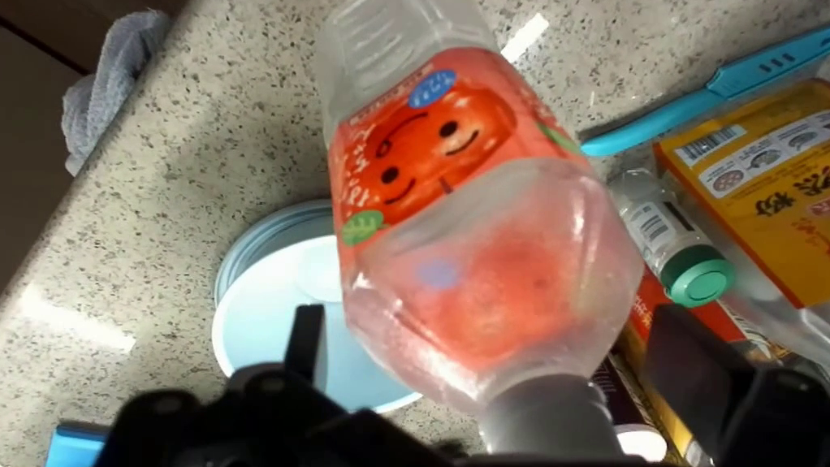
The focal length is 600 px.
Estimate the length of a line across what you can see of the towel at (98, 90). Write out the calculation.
Physical size ≈ 13.6 cm
Opposite edges: (65, 141), (151, 10)
Apparent size = √((151 − 65)² + (141 − 10)²) = 157 px
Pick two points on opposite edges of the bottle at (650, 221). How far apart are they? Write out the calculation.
Physical size ≈ 11.8 cm
Opposite edges: (613, 177), (715, 299)
Apparent size = √((715 − 613)² + (299 − 177)²) = 159 px
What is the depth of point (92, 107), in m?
0.45
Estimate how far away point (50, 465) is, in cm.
58.8
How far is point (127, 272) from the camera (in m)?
0.46
